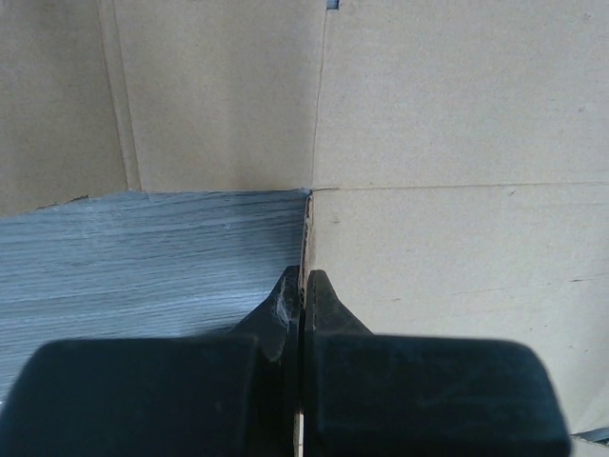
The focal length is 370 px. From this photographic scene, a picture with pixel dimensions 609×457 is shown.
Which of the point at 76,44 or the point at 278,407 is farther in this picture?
the point at 76,44

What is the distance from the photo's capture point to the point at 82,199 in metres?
0.124

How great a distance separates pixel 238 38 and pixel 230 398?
107mm

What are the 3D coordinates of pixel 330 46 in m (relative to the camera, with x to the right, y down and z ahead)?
(0.008, -0.059, 0.119)

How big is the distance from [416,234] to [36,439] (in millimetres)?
156

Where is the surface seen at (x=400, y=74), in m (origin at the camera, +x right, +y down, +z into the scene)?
(0.033, -0.054, 0.129)

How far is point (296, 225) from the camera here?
15.0cm

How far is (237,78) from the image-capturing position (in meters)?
0.116

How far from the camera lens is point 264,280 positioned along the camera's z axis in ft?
0.524

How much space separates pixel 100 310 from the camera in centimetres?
14.8

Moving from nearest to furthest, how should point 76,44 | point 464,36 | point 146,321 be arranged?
point 76,44 < point 464,36 < point 146,321

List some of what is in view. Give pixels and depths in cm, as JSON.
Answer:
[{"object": "box", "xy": [457, 114], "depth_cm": 14.2}]

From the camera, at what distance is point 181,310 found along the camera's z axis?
158mm

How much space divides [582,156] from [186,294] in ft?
0.604

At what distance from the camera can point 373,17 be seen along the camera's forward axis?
118mm

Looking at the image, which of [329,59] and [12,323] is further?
[12,323]

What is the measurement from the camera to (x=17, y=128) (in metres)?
0.108

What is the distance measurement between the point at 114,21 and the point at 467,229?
6.19 inches
